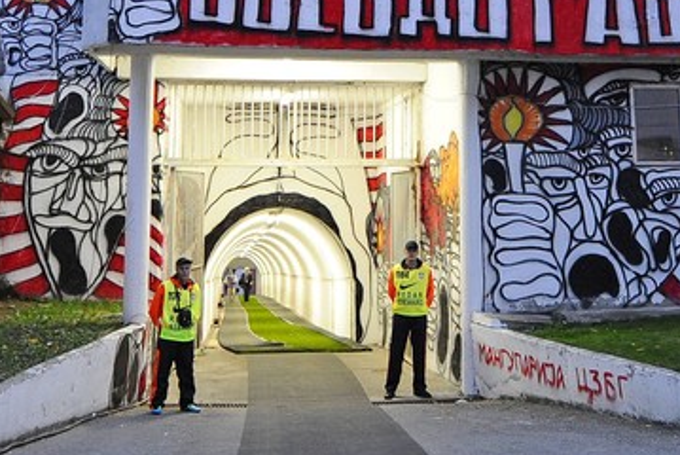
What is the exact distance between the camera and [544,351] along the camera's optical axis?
39.5 feet

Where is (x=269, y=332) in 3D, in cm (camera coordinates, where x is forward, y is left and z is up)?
(2702, 177, -257)

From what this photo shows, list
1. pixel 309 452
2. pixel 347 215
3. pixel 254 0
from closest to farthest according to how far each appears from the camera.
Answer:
pixel 309 452 < pixel 254 0 < pixel 347 215

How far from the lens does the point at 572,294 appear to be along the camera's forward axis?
47.4 feet

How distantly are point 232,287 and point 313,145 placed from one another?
31130 millimetres

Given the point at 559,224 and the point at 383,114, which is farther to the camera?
the point at 383,114

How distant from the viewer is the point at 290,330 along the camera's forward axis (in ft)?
90.8

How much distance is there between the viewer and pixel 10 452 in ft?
28.5

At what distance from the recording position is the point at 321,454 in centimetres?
883

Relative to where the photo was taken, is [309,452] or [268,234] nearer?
[309,452]

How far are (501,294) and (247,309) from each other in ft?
83.6

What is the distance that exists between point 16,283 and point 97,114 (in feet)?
9.96

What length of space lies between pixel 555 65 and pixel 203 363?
8090 mm

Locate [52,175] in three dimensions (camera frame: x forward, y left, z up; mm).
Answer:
(17320, 4722, 833)

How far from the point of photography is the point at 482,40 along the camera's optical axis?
13.3 m

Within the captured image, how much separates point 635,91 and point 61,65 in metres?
9.00

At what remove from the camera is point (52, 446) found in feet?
29.9

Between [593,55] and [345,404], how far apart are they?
5260 mm

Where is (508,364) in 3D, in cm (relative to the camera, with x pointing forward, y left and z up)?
(1295, -190, -155)

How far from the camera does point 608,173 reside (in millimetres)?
14487

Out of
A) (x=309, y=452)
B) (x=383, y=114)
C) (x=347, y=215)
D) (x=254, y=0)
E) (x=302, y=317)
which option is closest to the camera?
(x=309, y=452)

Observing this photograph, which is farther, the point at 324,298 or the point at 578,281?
the point at 324,298

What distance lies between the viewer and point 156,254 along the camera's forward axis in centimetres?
1475
